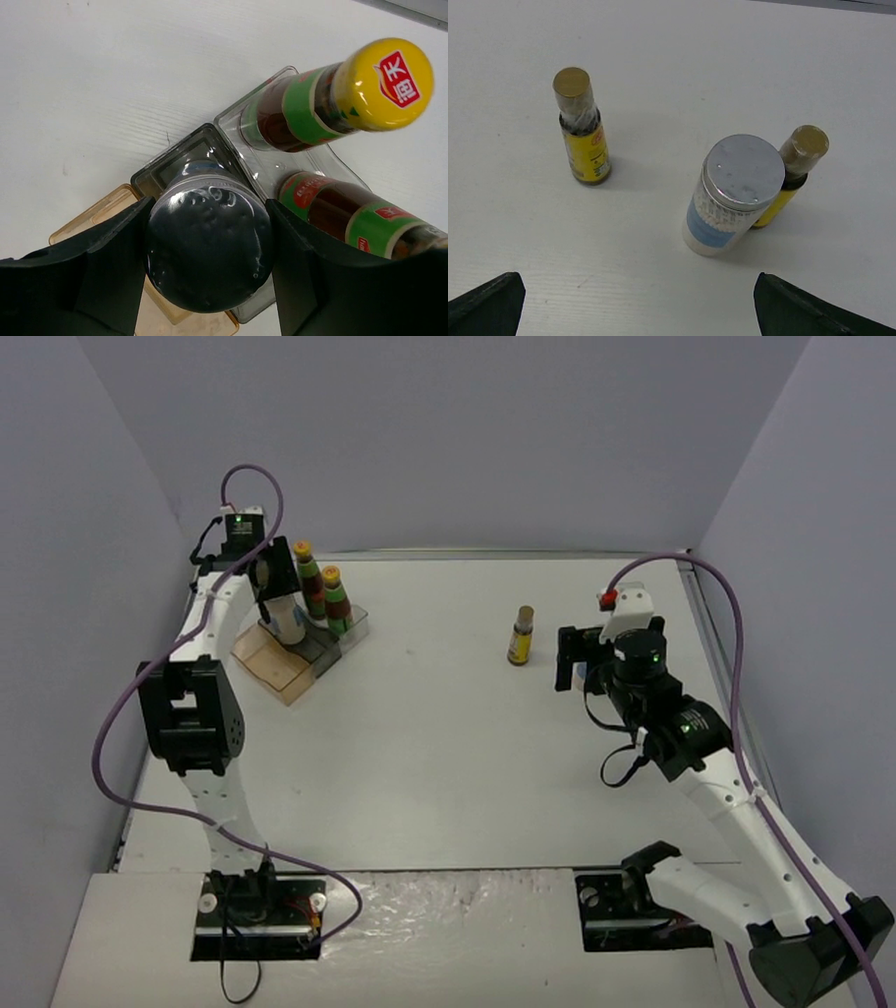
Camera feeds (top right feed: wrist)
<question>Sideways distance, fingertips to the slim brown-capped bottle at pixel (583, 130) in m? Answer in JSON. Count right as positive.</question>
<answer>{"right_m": -0.046}</answer>
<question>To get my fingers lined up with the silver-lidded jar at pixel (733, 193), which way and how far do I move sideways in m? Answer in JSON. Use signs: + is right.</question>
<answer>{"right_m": 0.067}</answer>
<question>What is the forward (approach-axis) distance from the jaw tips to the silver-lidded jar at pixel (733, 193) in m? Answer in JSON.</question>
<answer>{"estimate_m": 0.113}</answer>
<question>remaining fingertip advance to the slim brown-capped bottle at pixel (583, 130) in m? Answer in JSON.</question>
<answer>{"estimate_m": 0.194}</answer>
